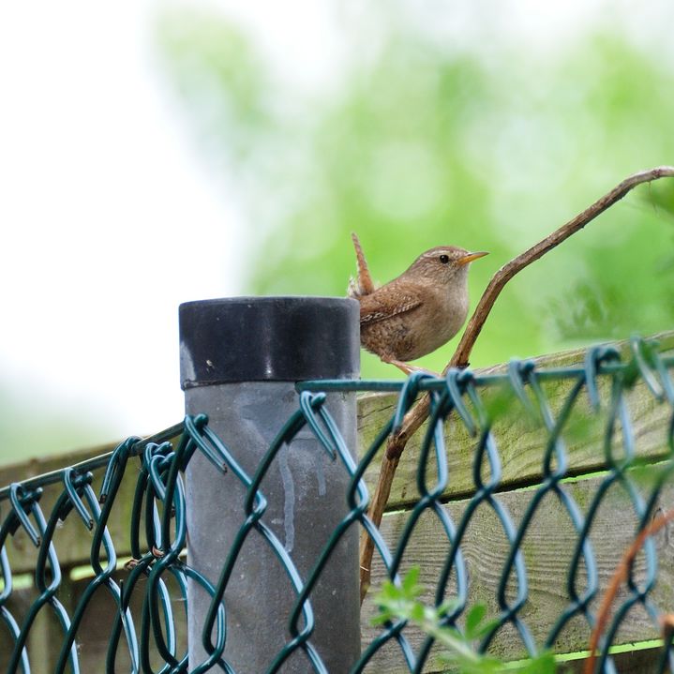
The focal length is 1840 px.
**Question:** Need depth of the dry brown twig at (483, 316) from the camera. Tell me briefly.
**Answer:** Depth: 0.864 m.

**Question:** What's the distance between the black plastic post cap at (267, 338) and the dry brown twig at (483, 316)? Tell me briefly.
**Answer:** The distance is about 0.115 m.

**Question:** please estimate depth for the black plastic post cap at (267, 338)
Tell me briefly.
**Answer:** The depth is 0.800 m.

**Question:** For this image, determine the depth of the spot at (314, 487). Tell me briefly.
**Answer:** 0.800 m from the camera.

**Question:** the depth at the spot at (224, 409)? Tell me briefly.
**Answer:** Maybe 0.800 m.

